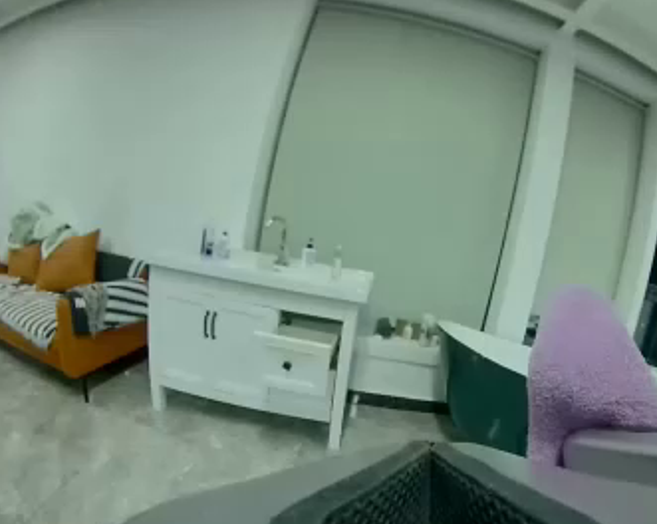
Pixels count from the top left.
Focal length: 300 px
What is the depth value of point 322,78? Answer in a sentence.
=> The camera sees point 322,78 at a depth of 183.3 centimetres.
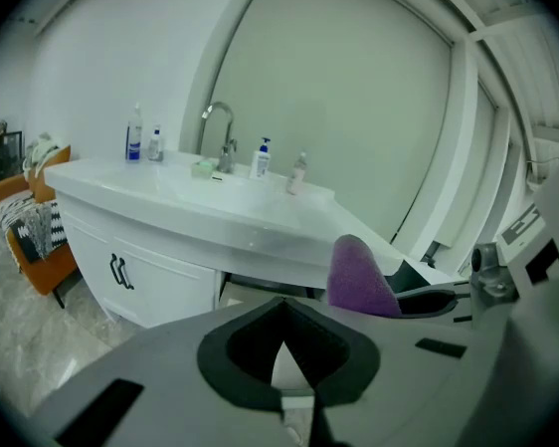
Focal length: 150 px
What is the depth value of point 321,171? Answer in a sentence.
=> The camera sees point 321,171 at a depth of 82.7 centimetres.
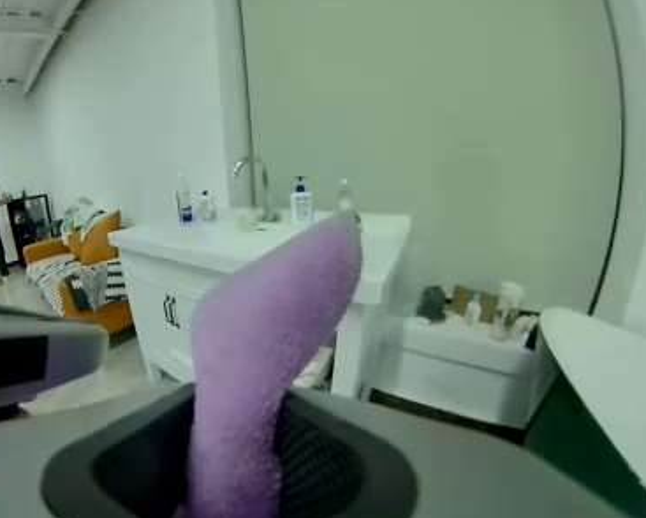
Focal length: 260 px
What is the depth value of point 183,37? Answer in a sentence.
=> The camera sees point 183,37 at a depth of 95.6 centimetres.
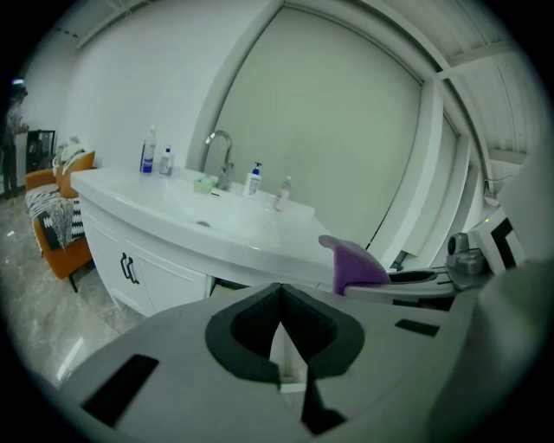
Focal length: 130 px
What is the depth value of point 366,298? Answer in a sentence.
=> The camera sees point 366,298 at a depth of 9.1 centimetres.
